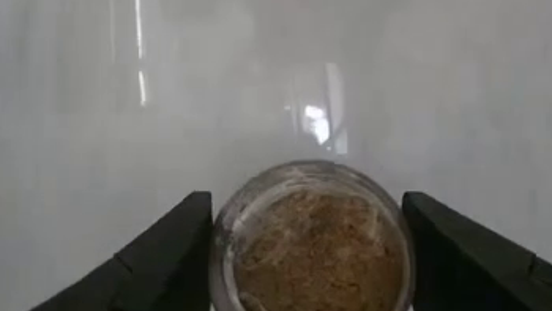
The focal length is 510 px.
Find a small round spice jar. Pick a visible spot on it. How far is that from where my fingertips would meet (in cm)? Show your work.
Where the fingertips would meet: at (310, 215), depth: about 11.0 cm
Small round spice jar: at (308, 259), depth: about 8.7 cm
Forward = object depth - fingertip depth = 8.7 - 11.0 = -2.3 cm
Right of the fingertips: about -0.2 cm
Down from the fingertips: about 0.4 cm
Distance = sqrt(forward^2 + right^2 + down^2) = sqrt((-2.3)^2 + (-0.2)^2 + 0.4^2) = 2.3 cm
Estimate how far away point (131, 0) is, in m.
0.174
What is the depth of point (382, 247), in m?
0.087
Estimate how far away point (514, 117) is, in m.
0.173
